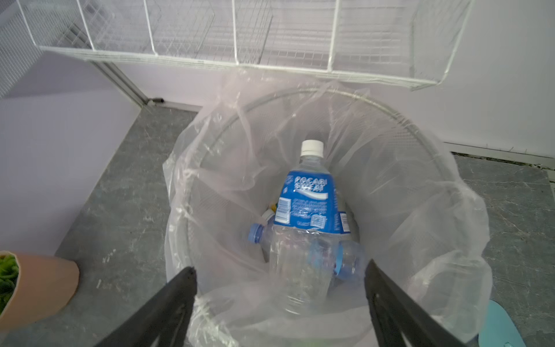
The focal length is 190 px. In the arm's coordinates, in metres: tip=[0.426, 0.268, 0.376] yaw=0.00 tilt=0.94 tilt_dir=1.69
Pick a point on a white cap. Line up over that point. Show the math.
White cap: pixel (313, 146)
Spot straight below the gripper: (304, 272)
Error right in the image ≈ 0.029 m
Error up in the image ≈ 0.146 m
Image right, in the arm's axes = (cos(yaw), sin(yaw)) = (cos(0.00), sin(0.00)) = (1.000, 0.000)
Image up, in the arm's axes = (-sin(yaw), cos(yaw)) = (0.000, 1.000)
Move = error right * image right + error up * image up = 0.029 * (1.000, 0.000) + 0.146 * (0.000, 1.000) = (0.029, 0.146) m
New position = tip + move = (0.426, 0.268) + (0.029, 0.146) = (0.455, 0.414) m
Distance to move = sqrt(0.029^2 + 0.146^2) = 0.149 m
Lined up before moving (within 0.02 m)? 0.149 >= 0.02, so no
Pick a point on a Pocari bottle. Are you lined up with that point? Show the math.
Pocari bottle: pixel (307, 224)
Spot straight below the gripper: (304, 272)
Error right in the image ≈ 0.015 m
Error up in the image ≈ 0.048 m
Image right, in the arm's axes = (cos(yaw), sin(yaw)) = (cos(0.00), sin(0.00)) = (1.000, 0.000)
Image up, in the arm's axes = (-sin(yaw), cos(yaw)) = (0.000, 1.000)
Move = error right * image right + error up * image up = 0.015 * (1.000, 0.000) + 0.048 * (0.000, 1.000) = (0.015, 0.048) m
New position = tip + move = (0.426, 0.268) + (0.015, 0.048) = (0.441, 0.316) m
Distance to move = sqrt(0.015^2 + 0.048^2) = 0.050 m
Lined up (within 0.02 m)? 0.050 >= 0.02, so no
